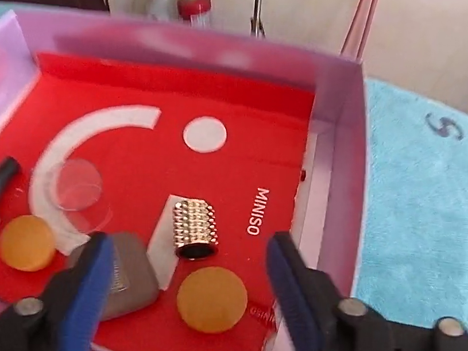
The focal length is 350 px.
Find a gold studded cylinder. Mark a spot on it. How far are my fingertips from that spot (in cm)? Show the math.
Where the fingertips would meet: pixel (191, 246), depth ≈ 12.9 cm
Gold studded cylinder: pixel (192, 216), depth ≈ 19.9 cm
Ahead = object depth − fingertip depth = 19.9 − 12.9 = 7.0 cm
Right of the fingertips ≈ 0.1 cm
Down from the fingertips ≈ 0.2 cm
Total distance = √(ahead² + right² + down²) = √(7.0² + 0.1² + 0.2²) = 7.0 cm
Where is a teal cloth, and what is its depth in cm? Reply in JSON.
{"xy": [453, 237], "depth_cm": 20.2}
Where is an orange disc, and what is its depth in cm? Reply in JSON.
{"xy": [26, 247], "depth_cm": 19.7}
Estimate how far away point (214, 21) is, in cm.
134.1
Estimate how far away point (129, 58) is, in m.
0.286
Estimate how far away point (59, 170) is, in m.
0.216
